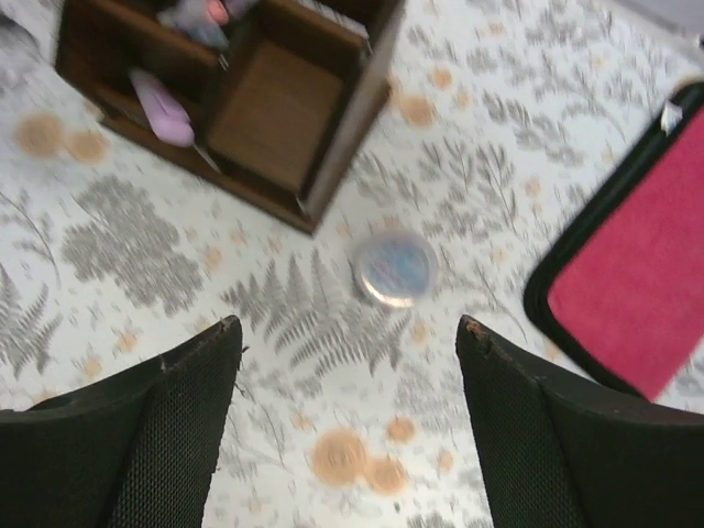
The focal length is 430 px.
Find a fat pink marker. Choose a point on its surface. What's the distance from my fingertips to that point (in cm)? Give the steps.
Where the fingertips would meet: pixel (348, 324), depth ≈ 14.9 cm
Fat pink marker: pixel (169, 121), depth ≈ 25.9 cm
Ahead = object depth − fingertip depth = 25.9 − 14.9 = 11.0 cm
Right of the fingertips ≈ -10.9 cm
Down from the fingertips ≈ -10.8 cm
Distance = √(ahead² + right² + down²) = √(11.0² + (-10.9)² + (-10.8)²) = 18.9 cm
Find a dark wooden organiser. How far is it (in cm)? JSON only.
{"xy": [282, 107], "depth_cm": 28.1}
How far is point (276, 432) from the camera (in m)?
0.351
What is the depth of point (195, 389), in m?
0.109
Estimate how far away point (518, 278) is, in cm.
37.1
